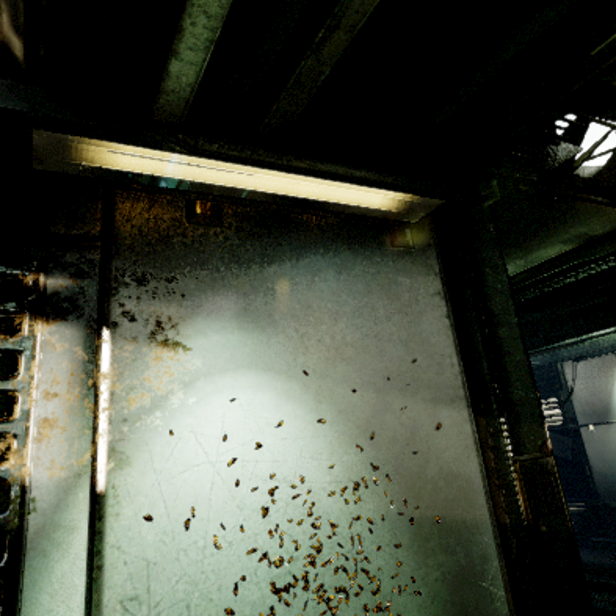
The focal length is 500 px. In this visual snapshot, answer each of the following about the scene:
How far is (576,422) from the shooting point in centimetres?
1343

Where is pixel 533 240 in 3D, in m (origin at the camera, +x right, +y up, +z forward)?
(2.06, 0.63, 4.44)

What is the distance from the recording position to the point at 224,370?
1.89m

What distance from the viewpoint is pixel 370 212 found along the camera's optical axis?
237 centimetres

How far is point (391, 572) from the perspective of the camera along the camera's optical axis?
196cm

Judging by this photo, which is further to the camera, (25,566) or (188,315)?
(188,315)

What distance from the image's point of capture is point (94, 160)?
175 cm

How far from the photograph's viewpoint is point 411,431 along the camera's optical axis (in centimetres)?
218

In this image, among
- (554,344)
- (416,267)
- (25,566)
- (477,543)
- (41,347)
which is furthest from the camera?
(554,344)

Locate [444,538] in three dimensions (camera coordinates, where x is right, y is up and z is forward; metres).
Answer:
(0.56, -0.92, 2.10)

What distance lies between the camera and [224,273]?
2004 mm

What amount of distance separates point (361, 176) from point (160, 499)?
4.50ft

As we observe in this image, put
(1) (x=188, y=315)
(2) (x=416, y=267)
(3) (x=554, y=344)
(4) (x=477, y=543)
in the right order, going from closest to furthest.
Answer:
1. (1) (x=188, y=315)
2. (4) (x=477, y=543)
3. (2) (x=416, y=267)
4. (3) (x=554, y=344)

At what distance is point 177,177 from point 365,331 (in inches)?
39.9

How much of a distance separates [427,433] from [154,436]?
1.14 m

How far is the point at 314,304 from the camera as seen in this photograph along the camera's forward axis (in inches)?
84.4

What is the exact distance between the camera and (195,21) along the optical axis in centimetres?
125

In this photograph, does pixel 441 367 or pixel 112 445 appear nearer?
pixel 112 445

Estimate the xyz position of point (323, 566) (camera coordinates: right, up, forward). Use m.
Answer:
(0.06, -0.85, 1.74)

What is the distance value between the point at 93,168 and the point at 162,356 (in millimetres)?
730

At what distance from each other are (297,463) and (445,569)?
76cm

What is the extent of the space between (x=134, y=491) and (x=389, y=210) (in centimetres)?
161

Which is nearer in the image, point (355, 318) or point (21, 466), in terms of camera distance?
point (21, 466)
